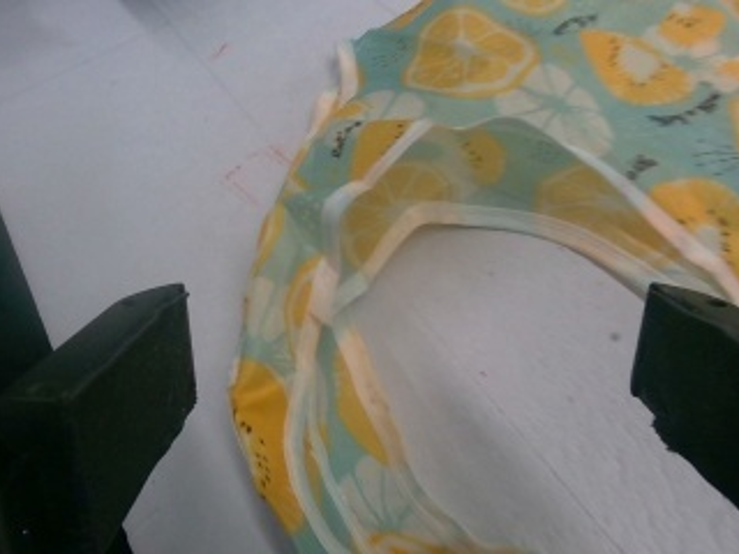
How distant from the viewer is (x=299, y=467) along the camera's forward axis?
0.134m

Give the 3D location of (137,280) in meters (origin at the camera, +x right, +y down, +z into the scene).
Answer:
(-0.086, 0.001, 0.185)

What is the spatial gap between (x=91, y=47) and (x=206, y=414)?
8.20 inches

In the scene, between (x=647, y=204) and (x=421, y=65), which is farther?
(x=421, y=65)

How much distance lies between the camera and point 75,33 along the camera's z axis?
26.1cm

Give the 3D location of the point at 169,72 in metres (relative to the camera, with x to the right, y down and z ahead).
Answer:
(-0.096, -0.098, 0.240)

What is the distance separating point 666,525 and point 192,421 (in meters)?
0.139

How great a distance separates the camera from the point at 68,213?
0.203 m

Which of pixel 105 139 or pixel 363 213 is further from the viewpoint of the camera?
pixel 105 139

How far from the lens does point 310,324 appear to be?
0.480 feet

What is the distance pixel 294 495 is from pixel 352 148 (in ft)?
0.360

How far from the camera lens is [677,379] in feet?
0.284

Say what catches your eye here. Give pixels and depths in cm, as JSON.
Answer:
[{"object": "fruit-print garment", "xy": [525, 148], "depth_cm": 16.9}]

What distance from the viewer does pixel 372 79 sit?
0.678 ft

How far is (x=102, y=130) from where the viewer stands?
0.224 m

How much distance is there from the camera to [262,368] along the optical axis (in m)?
0.137

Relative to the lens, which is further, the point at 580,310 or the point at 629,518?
the point at 580,310

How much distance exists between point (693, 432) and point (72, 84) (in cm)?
28.1
